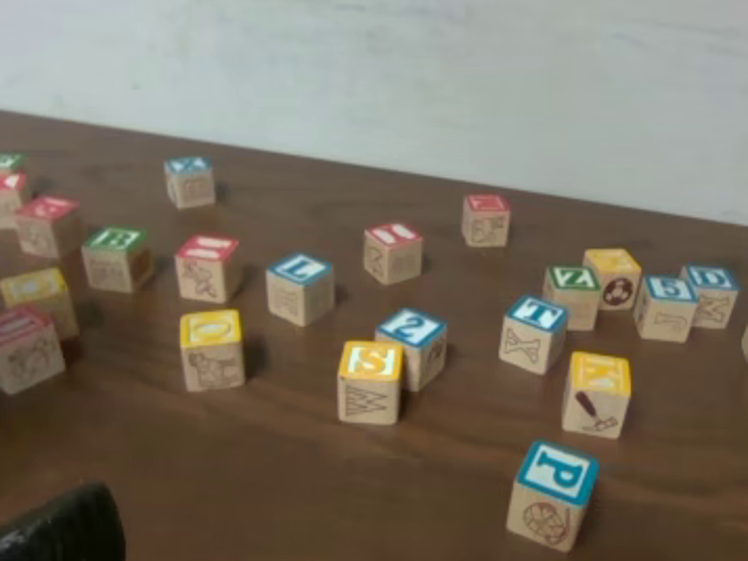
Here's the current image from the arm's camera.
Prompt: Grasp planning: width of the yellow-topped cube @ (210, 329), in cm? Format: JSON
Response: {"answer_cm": 2.8}

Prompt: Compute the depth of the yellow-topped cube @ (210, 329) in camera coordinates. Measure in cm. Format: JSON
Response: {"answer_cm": 35.4}

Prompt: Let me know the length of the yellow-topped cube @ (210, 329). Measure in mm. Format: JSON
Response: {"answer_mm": 40}

